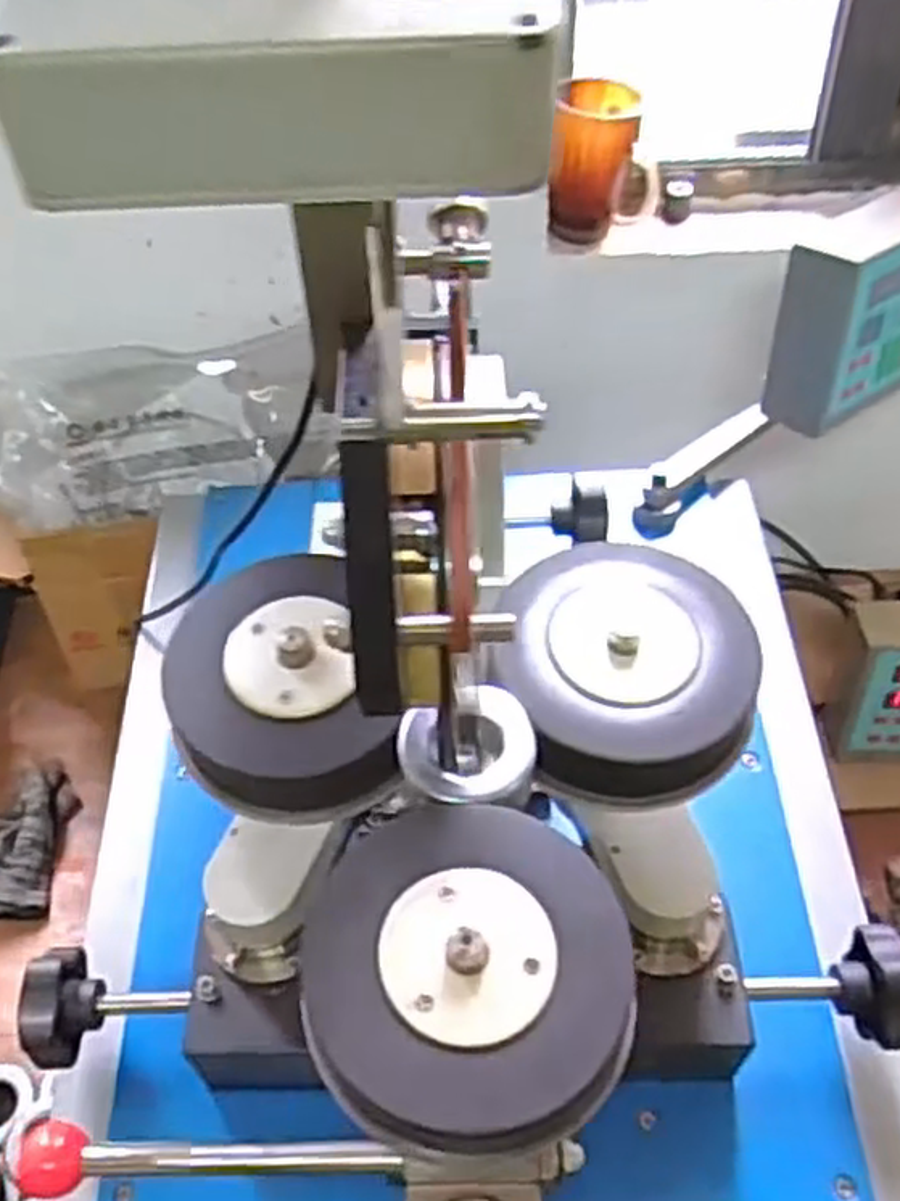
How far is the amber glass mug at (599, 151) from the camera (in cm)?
93.6
